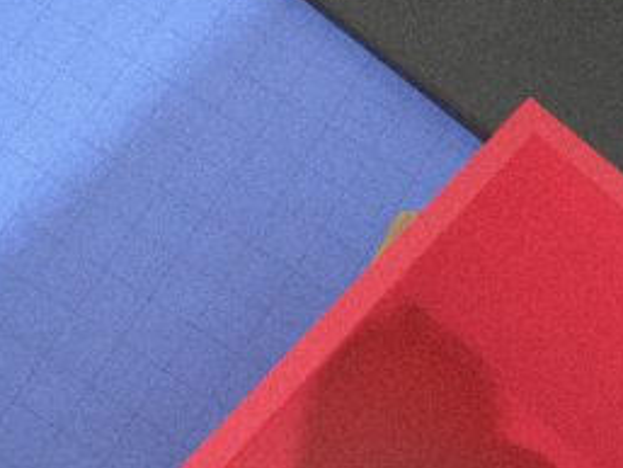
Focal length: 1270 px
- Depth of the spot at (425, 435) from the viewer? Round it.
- 0.55 m
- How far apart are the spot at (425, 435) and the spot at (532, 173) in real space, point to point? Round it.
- 0.16 m
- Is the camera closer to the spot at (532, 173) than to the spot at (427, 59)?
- Yes
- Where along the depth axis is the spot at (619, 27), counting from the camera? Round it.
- 0.62 m
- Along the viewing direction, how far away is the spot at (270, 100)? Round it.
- 0.59 m
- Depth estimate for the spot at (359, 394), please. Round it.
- 0.55 m
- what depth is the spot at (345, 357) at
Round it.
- 0.55 m
